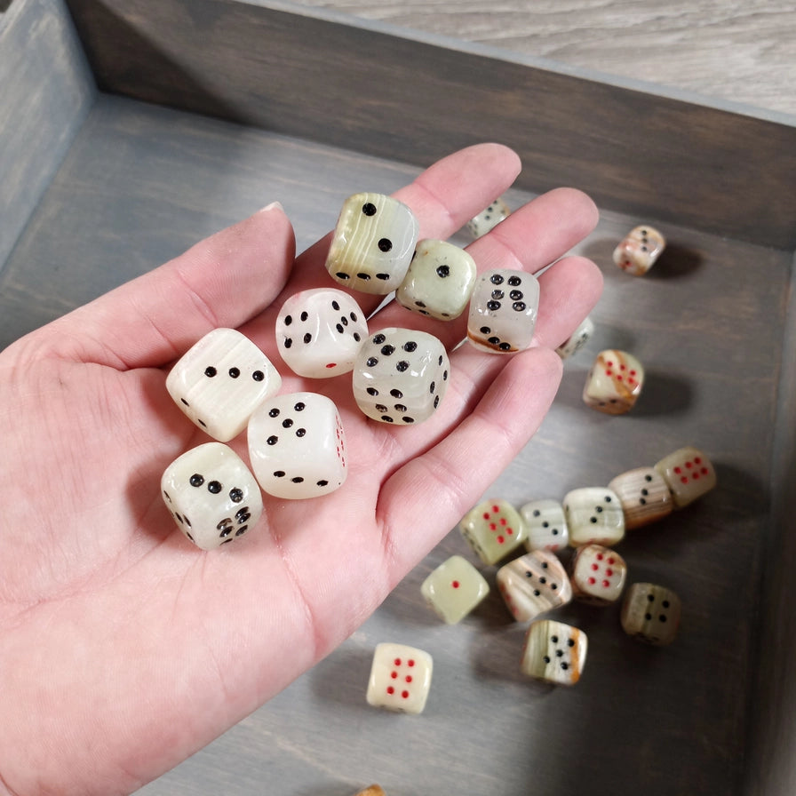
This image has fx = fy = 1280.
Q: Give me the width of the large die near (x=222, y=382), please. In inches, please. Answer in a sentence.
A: Side to side, the width of the large die near (x=222, y=382) is about 0.9 inches.
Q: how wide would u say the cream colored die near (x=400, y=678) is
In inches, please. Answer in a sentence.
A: Width-wise, the cream colored die near (x=400, y=678) comes in at 0.7 inches.
